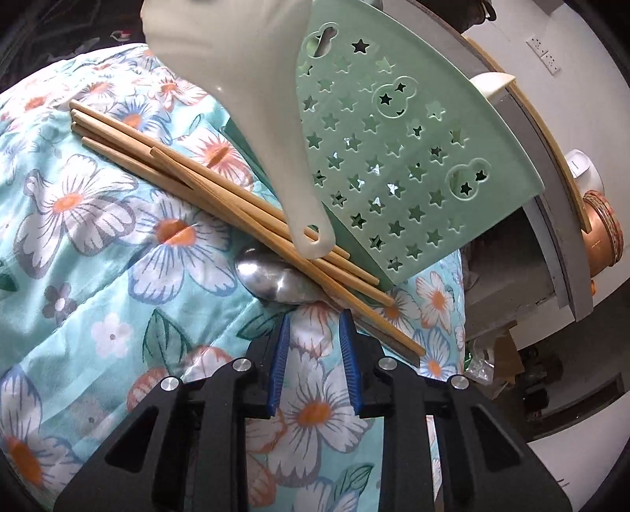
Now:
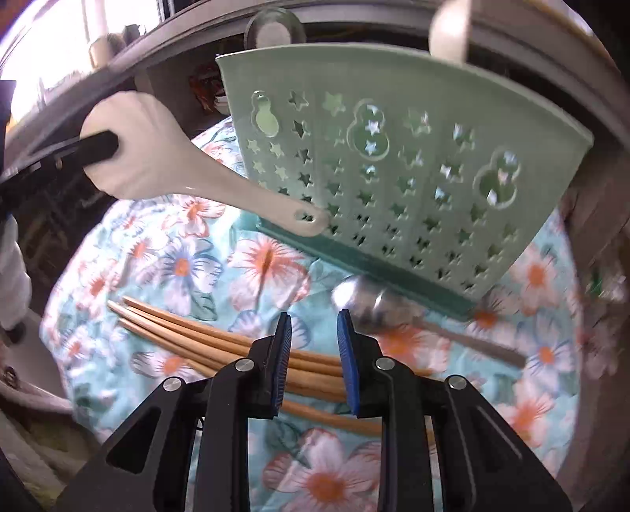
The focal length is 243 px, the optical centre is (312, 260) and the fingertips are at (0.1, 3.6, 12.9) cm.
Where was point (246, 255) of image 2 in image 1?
[201, 142]
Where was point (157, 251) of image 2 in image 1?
[116, 96]
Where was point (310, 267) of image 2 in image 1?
[255, 181]
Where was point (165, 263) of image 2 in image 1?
[119, 109]
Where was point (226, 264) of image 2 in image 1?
[176, 141]
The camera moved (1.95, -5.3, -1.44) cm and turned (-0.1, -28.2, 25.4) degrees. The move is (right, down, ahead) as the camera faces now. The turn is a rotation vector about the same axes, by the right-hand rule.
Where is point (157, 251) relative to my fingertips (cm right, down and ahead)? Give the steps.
Match in image 1: (116, 96)
Lens distortion: too large to triangulate
Estimated depth: about 18.4 cm
Right of the camera: about -13.8 cm
Down from the camera: about -0.8 cm
Offset = (right, down, depth) - fingertips = (-13.8, -0.8, 18.4) - (0.1, 3.6, 12.9) = (-13.9, -4.4, 5.5) cm
Would the fingertips close on that exact spot? no
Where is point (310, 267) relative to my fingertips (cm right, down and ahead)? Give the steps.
Match in image 1: (255, 181)
Lens distortion: small
Corrected for the turn = (255, 181) rotated by (0.1, 28.2, -25.4) degrees = (345, 188)
Parallax in y = 188 - 267 = -79 px
Pixels from centre = 188 - 260 = -72 px
Depth = (focal length * move down - pixels from centre * move ahead) / parallax = (243 * (-5.3) - (-72) * (-1.44)) / (-79) = (-1287.9 - 103.68) / (-79) = -1391.58 / (-79) = 17.6 cm
Right of the camera = (x - centre x) * depth / focal length = (310 - 312) * 17.6 / 243 = -0.1 cm
Down from the camera = (y - centre y) * depth / focal length = (267 - 260) * 17.6 / 243 = 0.5 cm
Offset = (right, down, depth) - fingertips = (-0.1, 0.5, 17.6) - (0.1, 3.6, 12.9) = (-0.2, -3.1, 4.7) cm
Would the fingertips close on that exact spot? no
